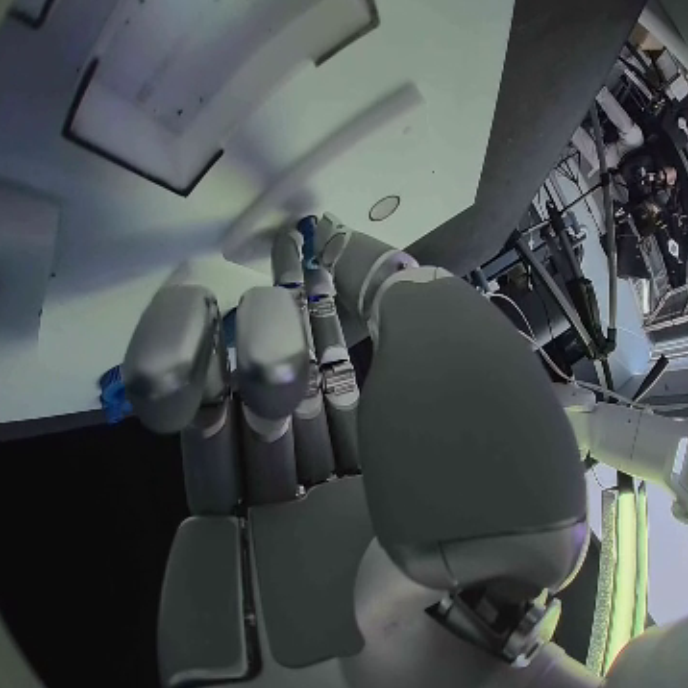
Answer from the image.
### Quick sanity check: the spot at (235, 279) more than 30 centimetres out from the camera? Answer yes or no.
No

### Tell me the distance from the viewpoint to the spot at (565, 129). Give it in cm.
14.7 centimetres.

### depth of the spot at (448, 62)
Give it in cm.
Approximately 7.4 centimetres.

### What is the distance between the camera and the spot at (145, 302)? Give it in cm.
That's 12.6 centimetres.

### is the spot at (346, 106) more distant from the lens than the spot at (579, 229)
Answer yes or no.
No

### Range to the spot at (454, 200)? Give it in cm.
About 19.2 centimetres from the camera.

